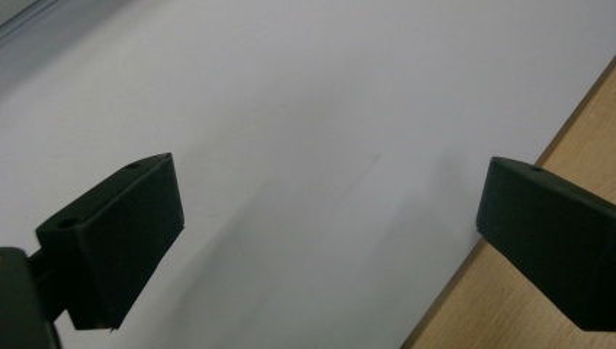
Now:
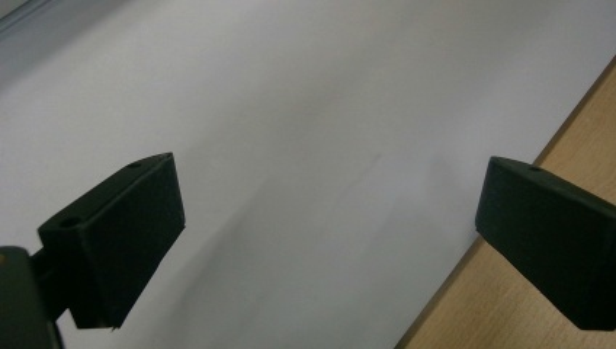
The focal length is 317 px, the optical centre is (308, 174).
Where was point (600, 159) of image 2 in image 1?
[606, 156]
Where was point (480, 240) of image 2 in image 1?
[482, 241]
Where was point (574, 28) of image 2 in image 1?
[577, 23]
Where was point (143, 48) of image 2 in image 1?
[141, 52]
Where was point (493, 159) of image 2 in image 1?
[494, 159]
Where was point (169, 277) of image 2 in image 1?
[168, 281]
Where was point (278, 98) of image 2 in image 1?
[276, 99]
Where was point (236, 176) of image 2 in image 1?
[234, 179]
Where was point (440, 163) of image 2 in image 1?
[442, 163]
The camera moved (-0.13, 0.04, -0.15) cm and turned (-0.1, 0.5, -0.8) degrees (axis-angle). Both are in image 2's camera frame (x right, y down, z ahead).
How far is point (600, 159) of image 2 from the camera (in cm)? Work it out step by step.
Match in image 1: (606, 156)
Lens distortion: small
Without the rotation = (606, 156) rotated by (0.1, -0.5, 0.8) degrees = (601, 160)
Parallax in x = 601 − 600 = 1 px, too small to triangulate
Estimated depth ≈ 12.3 cm
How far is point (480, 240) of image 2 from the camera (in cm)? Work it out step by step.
Match in image 1: (482, 241)
Lens distortion: small
Without the rotation = (482, 241) rotated by (0.1, -0.5, 0.8) degrees = (477, 242)
Parallax in x = 477 − 480 = -3 px, too small to triangulate
Estimated depth ≈ 11.2 cm
